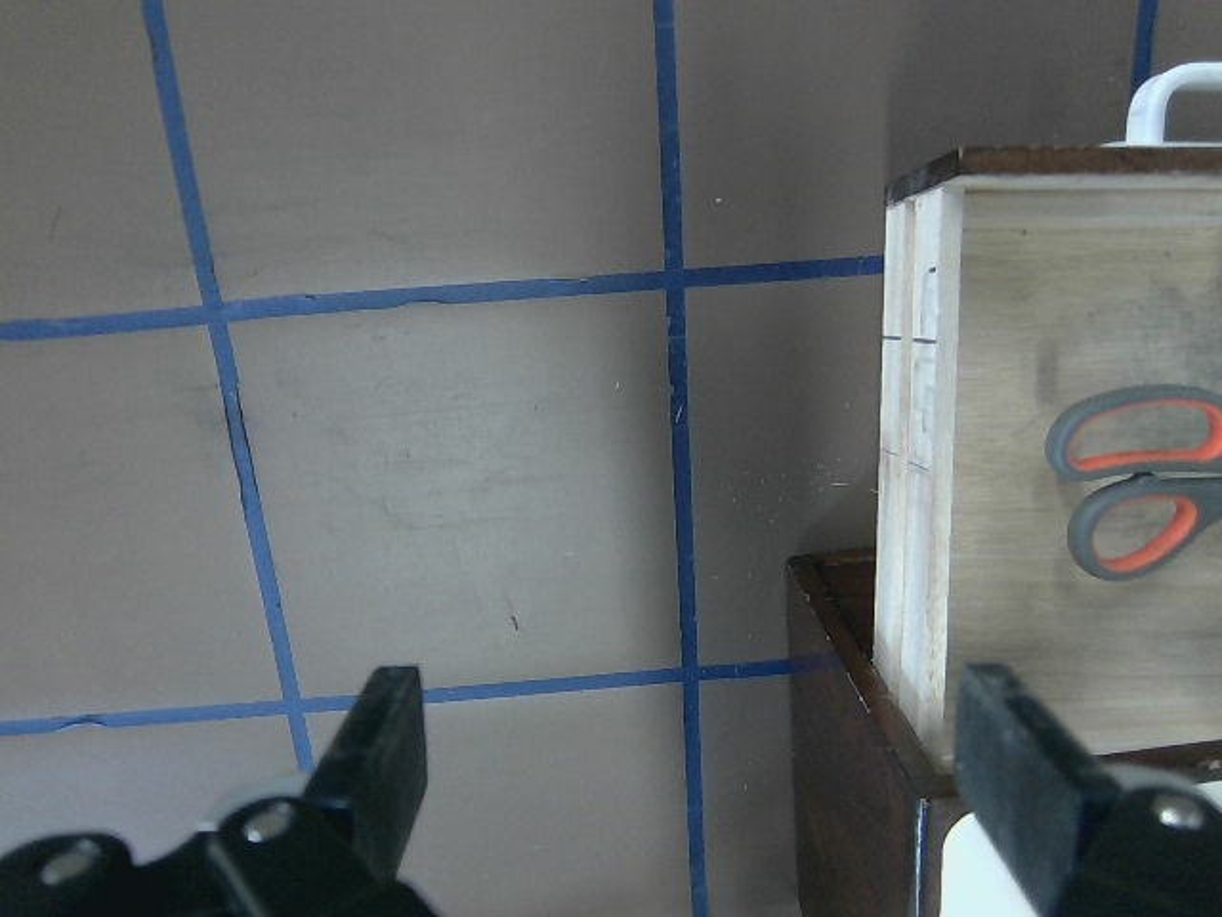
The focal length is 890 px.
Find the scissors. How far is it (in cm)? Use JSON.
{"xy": [1190, 497], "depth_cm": 38.8}
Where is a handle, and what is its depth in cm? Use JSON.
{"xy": [1083, 469], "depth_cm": 38.3}
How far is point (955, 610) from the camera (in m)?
0.396
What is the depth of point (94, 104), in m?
0.422
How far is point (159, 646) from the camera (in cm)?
50.7
